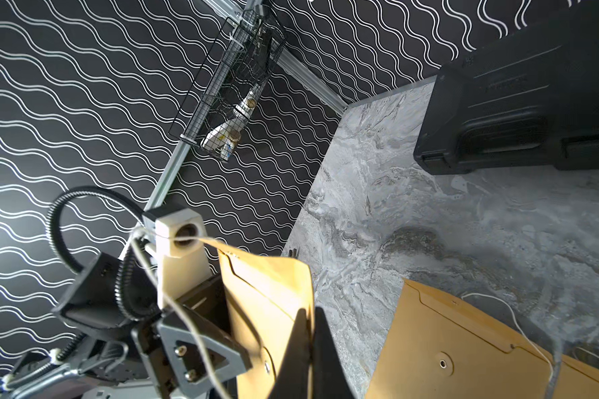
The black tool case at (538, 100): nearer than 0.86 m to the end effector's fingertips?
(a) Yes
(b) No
(a) Yes
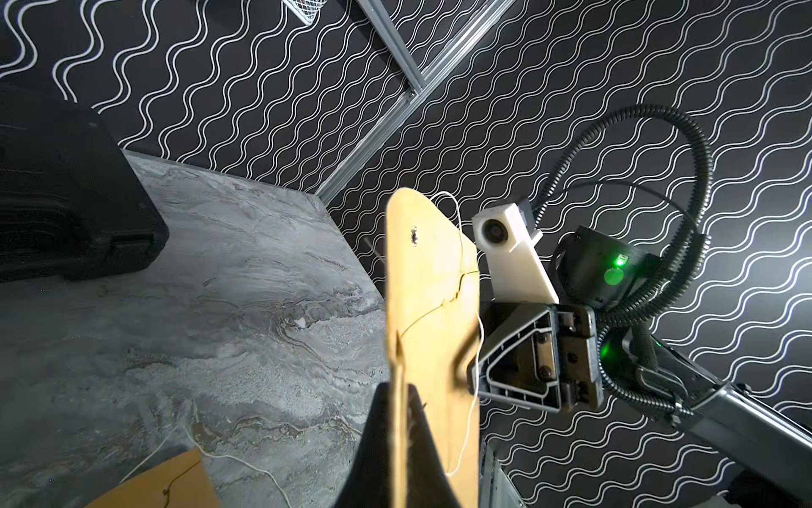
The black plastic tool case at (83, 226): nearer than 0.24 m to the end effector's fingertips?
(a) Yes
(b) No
(b) No
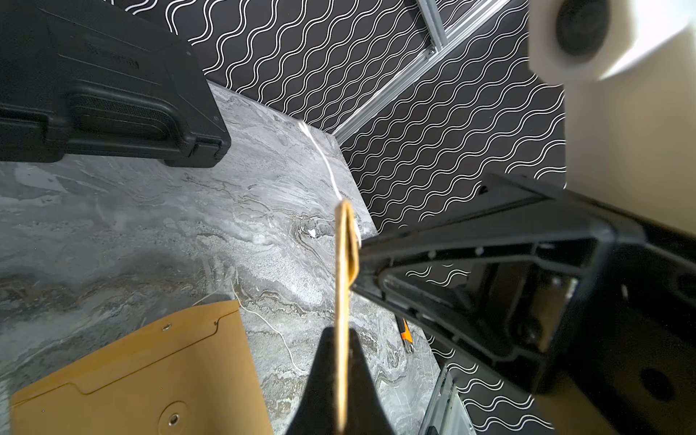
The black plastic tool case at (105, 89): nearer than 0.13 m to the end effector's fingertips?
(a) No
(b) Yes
(a) No
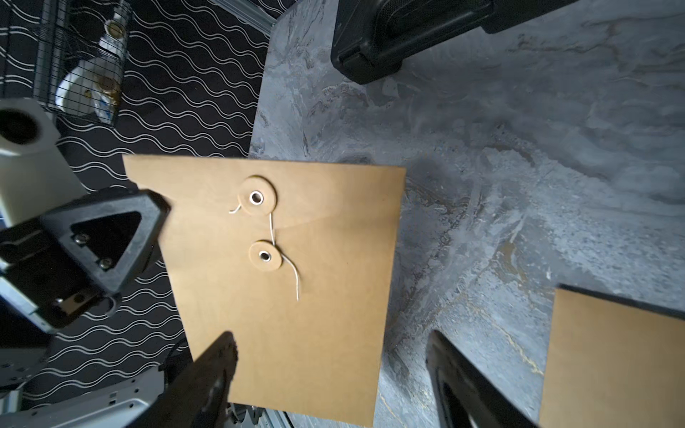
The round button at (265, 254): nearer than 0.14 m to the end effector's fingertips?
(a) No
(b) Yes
(b) Yes
